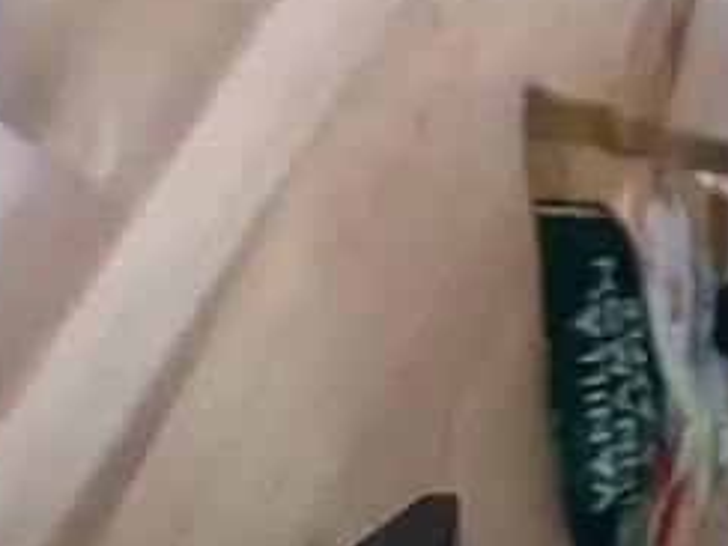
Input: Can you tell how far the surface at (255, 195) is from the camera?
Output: The depth is 4 in.
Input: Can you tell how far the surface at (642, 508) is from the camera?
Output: The depth is 5 in.
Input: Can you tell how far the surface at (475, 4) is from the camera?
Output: The depth is 4 in.
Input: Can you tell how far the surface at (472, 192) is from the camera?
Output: The depth is 4 in.
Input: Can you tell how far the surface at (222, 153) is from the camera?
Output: The depth is 4 in.
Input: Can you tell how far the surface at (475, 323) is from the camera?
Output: The depth is 4 in.
